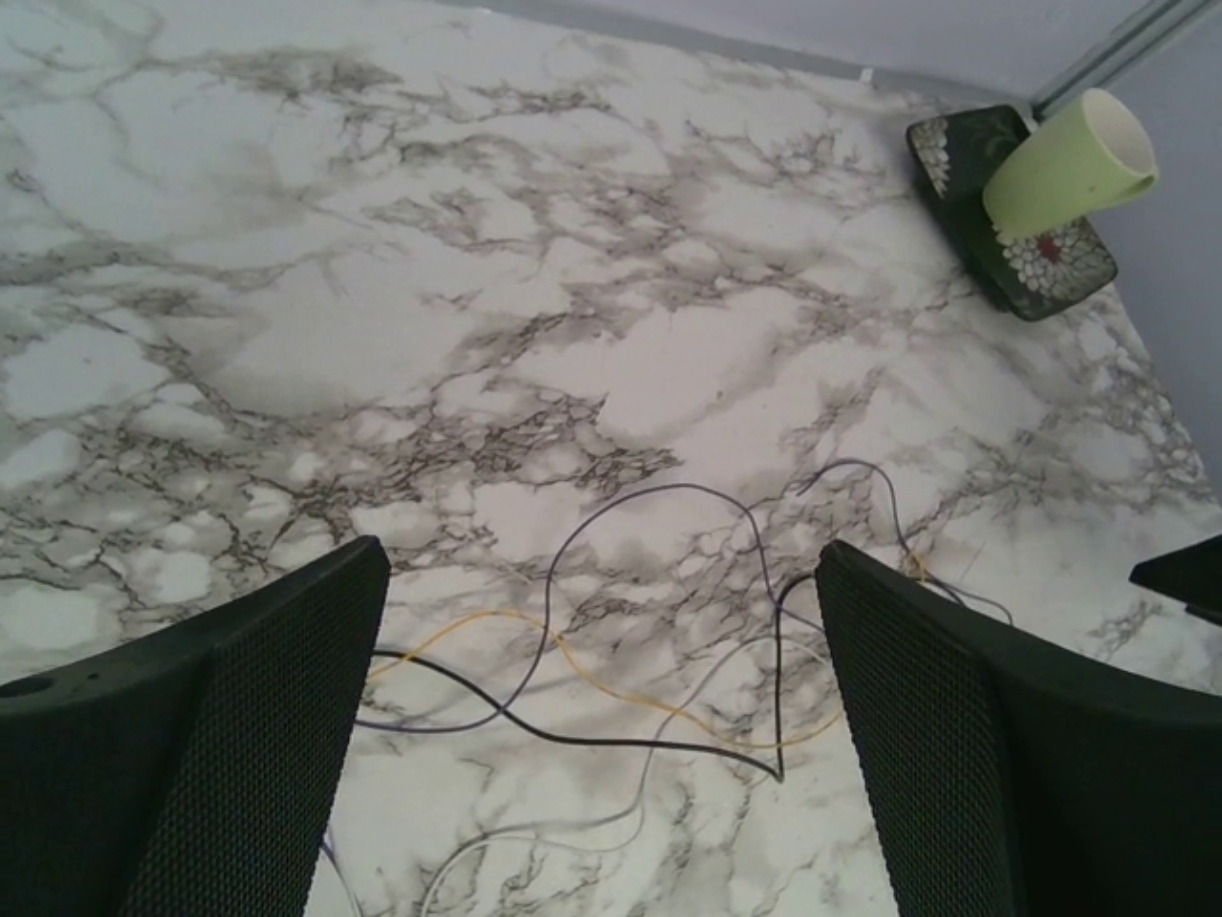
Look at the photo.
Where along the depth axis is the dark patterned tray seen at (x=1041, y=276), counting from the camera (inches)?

25.7

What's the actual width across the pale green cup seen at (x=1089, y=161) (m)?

0.076

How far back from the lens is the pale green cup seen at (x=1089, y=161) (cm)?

56.2

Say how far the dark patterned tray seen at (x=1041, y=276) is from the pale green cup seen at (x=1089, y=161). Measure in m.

0.112

